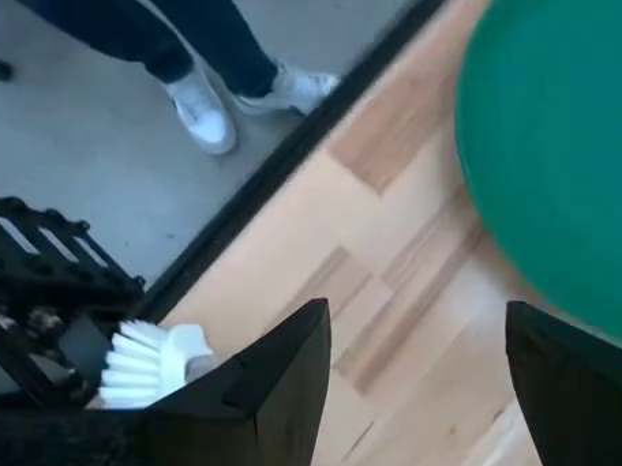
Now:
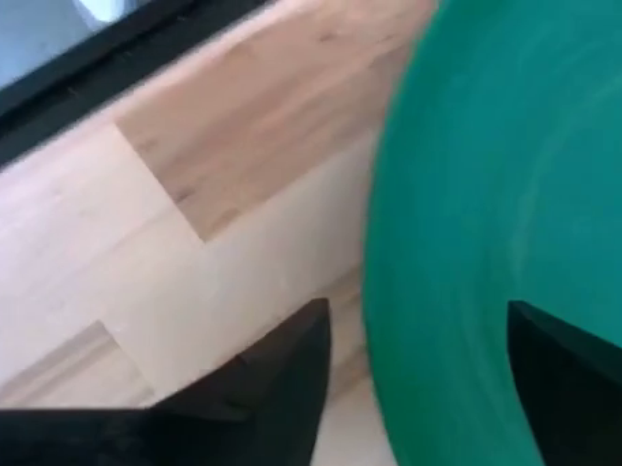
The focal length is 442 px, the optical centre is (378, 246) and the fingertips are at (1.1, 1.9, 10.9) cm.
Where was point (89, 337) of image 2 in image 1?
[336, 254]
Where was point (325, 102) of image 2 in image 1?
[419, 114]
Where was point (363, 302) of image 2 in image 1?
[472, 202]
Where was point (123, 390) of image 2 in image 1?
[357, 276]
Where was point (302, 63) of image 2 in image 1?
[405, 97]
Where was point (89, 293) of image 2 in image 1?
[332, 233]
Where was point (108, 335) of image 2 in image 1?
[344, 251]
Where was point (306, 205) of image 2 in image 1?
[424, 166]
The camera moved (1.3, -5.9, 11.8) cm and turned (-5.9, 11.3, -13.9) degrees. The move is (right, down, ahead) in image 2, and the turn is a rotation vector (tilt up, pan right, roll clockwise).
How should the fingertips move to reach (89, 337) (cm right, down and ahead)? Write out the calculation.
Match in image 1: (336, 254)
Lens distortion: small
Corrected for the turn = (336, 254) rotated by (5.9, -11.3, 13.9) degrees = (250, 186)
Parallax in x = 250 - 89 = 161 px
Pixels from centre = 250 - 378 = -128 px
Depth = (focal length * move right - pixels from centre * move ahead) / parallax = (442 * 1.3 - (-128) * 11.8) / 161 = (574.6 - (-1510.4)) / 161 = 2085 / 161 = 13.0 cm
Right of the camera = (x - centre x) * depth / focal length = (89 - 378) * 13.0 / 442 = -8.5 cm
Down from the camera = (y - centre y) * depth / focal length = (337 - 246) * 13.0 / 442 = 2.7 cm
From the fingertips = (right, down, depth) - fingertips = (-8.5, 2.7, 13.0) - (1.1, 1.9, 10.9) = (-9.6, 0.8, 2.1) cm
Would the fingertips close on that exact spot? no
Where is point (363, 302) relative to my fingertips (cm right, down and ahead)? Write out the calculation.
Match in image 1: (472, 202)
Lens distortion: small
Corrected for the turn = (472, 202) rotated by (5.9, -11.3, 13.9) degrees = (398, 171)
Parallax in y = 171 - 302 = -131 px
Pixels from centre = 171 - 246 = -75 px
Depth = (focal length * move down - pixels from centre * move ahead) / parallax = (442 * (-5.9) - (-75) * 11.8) / (-131) = (-2607.8 - (-885)) / (-131) = -1722.8 / (-131) = 13.2 cm
Right of the camera = (x - centre x) * depth / focal length = (363 - 378) * 13.2 / 442 = -0.4 cm
Down from the camera = (y - centre y) * depth / focal length = (302 - 246) * 13.2 / 442 = 1.7 cm
From the fingertips = (right, down, depth) - fingertips = (-0.4, 1.7, 13.2) - (1.1, 1.9, 10.9) = (-1.5, -0.2, 2.3) cm
Would the fingertips close on that exact spot? no
